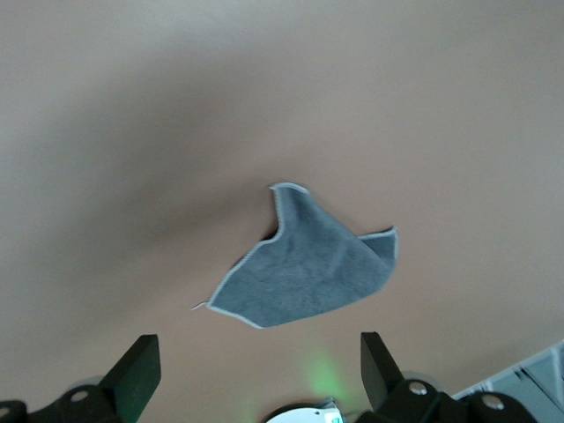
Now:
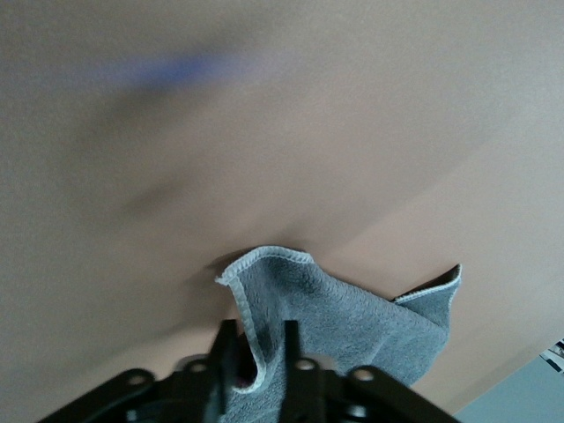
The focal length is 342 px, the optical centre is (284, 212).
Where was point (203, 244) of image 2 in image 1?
[267, 172]
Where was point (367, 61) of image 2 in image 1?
[330, 112]
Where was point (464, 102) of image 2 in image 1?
[376, 132]
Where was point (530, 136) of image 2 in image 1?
[421, 153]
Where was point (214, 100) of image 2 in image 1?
[278, 120]
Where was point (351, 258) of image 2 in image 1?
[330, 199]
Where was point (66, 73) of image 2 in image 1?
[241, 109]
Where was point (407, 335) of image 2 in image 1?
[361, 253]
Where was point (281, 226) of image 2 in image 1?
[297, 172]
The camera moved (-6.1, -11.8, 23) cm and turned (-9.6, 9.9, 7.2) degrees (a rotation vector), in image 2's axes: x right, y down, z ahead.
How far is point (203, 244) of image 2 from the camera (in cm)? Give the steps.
Match in image 1: (267, 172)
Lens distortion: small
Corrected for the turn = (267, 172) rotated by (9.6, -9.9, -7.2) degrees = (196, 117)
Disparity in y = 117 - 244 = -127 px
Pixels from centre = 117 - 212 = -95 px
Depth = (focal length * move down - pixels from centre * move ahead) / disparity = (342 * (-11.8) - (-95) * 23) / (-127) = (-4035.6 - (-2185)) / (-127) = -1850.6 / (-127) = 14.6 cm
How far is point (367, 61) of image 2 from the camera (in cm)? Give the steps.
Match in image 1: (330, 112)
Lens distortion: small
Corrected for the turn = (330, 112) rotated by (9.6, -9.9, -7.2) degrees = (254, 45)
Disparity in x = 254 - 367 = -113 px
Pixels from centre = 254 - 284 = -30 px
Depth = (focal length * move right - pixels from centre * move ahead) / disparity = (342 * (-6.1) - (-30) * 23) / (-113) = (-2086.2 - (-690)) / (-113) = -1396.2 / (-113) = 12.4 cm
